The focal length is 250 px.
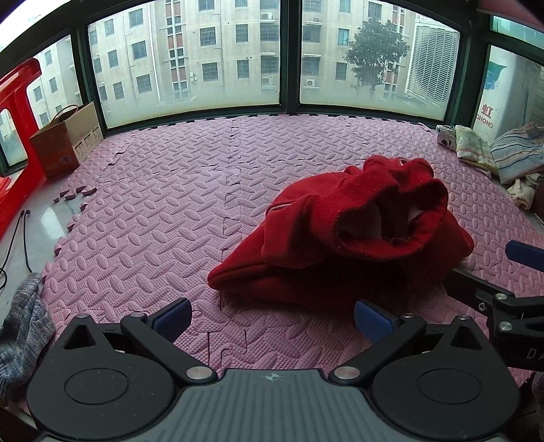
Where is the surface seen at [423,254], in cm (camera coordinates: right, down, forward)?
(14.8, 1.5, 21.9)

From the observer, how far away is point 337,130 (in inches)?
22.00

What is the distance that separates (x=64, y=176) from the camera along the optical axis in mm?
464

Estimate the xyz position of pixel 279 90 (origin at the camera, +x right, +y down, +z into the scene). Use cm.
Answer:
(1.7, -42.5, 63.1)

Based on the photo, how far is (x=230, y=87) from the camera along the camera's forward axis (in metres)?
0.620

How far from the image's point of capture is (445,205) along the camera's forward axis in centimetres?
20.4

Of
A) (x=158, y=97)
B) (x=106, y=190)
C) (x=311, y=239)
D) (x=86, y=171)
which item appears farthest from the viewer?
(x=158, y=97)

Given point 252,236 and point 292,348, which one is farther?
point 252,236

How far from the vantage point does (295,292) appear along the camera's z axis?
0.222 m

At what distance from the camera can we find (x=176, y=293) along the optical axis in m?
0.242

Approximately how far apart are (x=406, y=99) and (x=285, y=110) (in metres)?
0.423

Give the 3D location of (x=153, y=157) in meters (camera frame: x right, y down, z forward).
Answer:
(-0.252, -0.172, 0.468)

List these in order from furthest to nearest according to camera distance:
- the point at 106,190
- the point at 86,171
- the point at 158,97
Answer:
the point at 158,97
the point at 86,171
the point at 106,190

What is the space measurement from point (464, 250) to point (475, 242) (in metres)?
0.098

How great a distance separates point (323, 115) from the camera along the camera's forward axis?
0.650m

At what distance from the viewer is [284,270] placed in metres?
0.225

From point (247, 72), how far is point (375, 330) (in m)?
0.714

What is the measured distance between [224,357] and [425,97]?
93.8 centimetres

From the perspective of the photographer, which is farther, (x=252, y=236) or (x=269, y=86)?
(x=269, y=86)

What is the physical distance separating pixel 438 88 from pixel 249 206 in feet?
2.713

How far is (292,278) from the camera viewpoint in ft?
0.732

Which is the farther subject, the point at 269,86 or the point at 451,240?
the point at 269,86

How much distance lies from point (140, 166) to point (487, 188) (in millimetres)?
746
